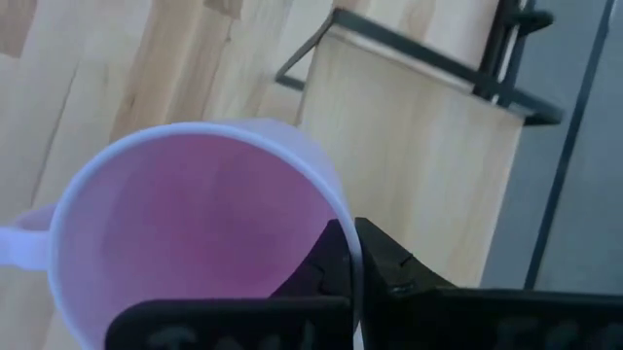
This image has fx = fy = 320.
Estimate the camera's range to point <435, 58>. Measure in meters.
0.213 meters

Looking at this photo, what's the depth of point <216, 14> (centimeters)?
33.5 centimeters

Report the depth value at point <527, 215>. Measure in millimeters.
1669 millimeters

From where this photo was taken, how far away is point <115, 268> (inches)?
4.3 inches

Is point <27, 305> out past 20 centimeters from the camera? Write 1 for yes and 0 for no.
1

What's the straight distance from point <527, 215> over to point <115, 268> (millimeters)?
1984 millimeters

